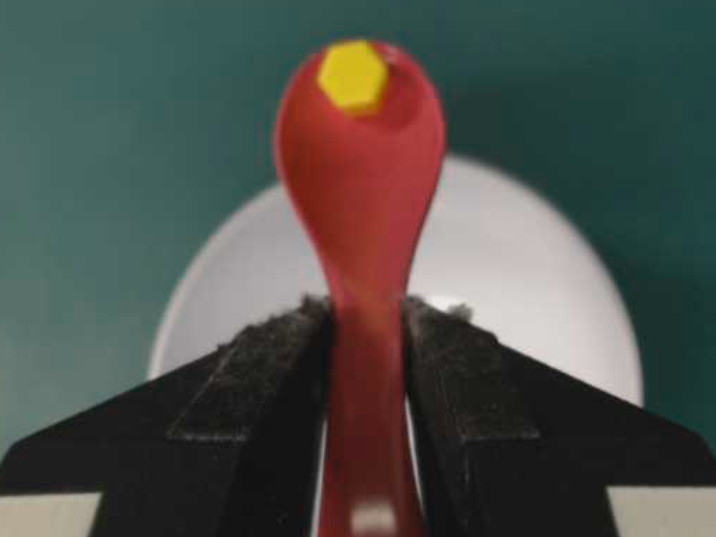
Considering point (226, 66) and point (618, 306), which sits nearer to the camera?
point (618, 306)

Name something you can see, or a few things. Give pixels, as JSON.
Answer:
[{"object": "yellow hexagonal prism block", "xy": [354, 78]}]

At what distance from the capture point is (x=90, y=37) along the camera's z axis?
1.349 feet

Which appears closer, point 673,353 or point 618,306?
point 618,306

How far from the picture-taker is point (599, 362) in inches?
11.36

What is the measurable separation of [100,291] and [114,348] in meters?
0.026

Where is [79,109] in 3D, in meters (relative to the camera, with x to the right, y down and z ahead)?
(-0.120, -0.069, 0.402)

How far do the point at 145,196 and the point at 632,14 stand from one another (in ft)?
0.704

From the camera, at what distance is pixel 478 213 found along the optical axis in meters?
0.309

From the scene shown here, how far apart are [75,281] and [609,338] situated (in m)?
0.218

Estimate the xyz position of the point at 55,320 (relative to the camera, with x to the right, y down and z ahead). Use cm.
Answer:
(-12.3, 2.1, 37.5)

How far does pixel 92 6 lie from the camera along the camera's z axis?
415mm

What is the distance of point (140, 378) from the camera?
36.2cm

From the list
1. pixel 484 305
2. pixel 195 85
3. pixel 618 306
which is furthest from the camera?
pixel 195 85

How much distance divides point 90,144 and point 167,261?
6.5 cm

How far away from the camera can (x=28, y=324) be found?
1.236 ft

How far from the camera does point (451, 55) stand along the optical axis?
1.257ft

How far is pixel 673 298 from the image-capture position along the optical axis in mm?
341
